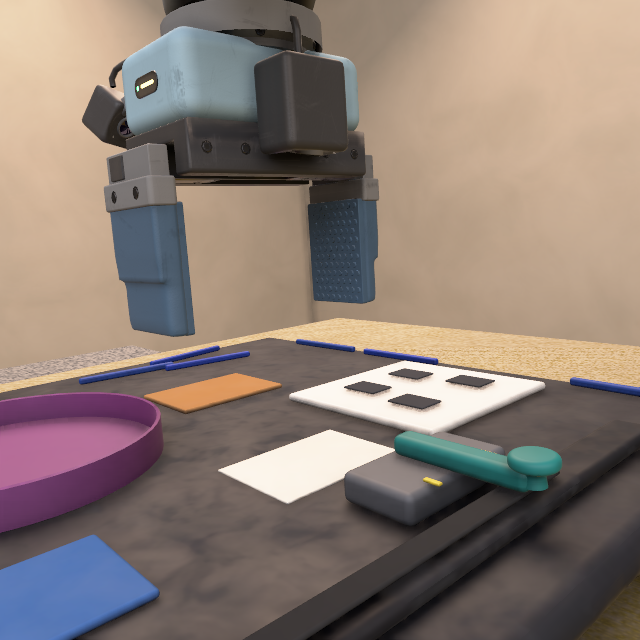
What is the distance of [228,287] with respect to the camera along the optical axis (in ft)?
9.473

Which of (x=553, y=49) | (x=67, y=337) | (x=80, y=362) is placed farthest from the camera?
(x=67, y=337)

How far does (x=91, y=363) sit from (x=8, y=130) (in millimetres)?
1488

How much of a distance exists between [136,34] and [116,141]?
99.47 inches

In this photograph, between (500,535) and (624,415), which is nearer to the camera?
(500,535)

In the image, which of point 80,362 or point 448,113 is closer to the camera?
point 80,362

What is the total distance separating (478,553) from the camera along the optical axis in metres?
0.286

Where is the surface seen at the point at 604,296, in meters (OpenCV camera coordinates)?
(0.990, -0.082, 2.076)

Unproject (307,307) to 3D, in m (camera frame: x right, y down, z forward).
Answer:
(-0.068, -0.068, 3.233)

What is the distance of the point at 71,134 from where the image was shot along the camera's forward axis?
2.352 meters

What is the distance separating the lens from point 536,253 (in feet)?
7.348

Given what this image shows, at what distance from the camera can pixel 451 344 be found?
3.457 feet

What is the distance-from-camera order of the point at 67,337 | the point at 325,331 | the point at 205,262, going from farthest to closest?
1. the point at 205,262
2. the point at 67,337
3. the point at 325,331

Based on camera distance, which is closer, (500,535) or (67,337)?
(500,535)

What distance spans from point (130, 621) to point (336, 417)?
0.957 feet

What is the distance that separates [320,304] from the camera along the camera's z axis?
3197 mm

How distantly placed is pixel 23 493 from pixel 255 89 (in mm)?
279

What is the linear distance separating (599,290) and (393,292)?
95.3cm

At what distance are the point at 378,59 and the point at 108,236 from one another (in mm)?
1415

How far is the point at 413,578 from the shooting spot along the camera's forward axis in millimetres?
264

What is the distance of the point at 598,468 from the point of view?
0.372 meters

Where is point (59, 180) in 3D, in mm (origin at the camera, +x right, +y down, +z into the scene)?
(-1020, -546, 2334)

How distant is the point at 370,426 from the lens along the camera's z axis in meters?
0.505
